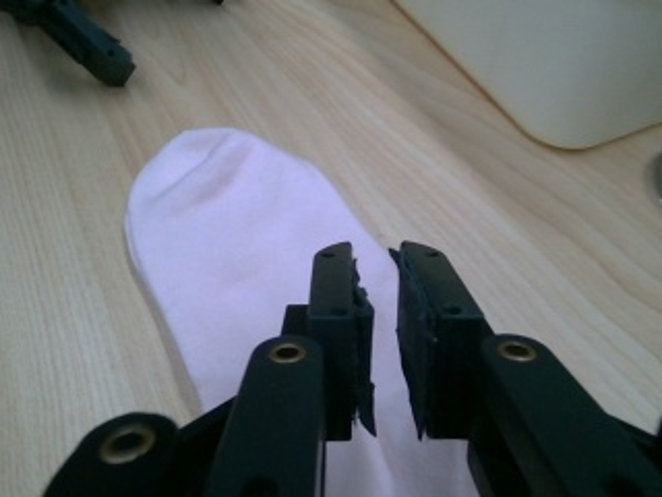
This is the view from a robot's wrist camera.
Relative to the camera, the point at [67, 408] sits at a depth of 5.7 inches.
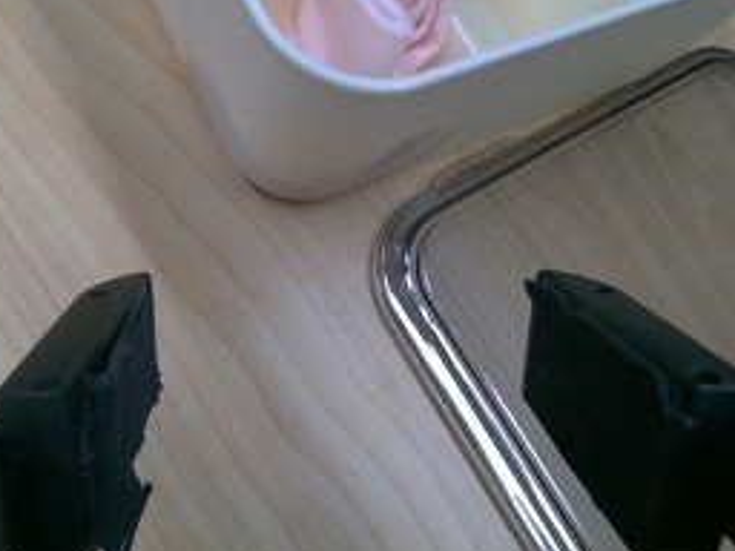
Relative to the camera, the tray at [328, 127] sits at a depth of 5.8 inches.
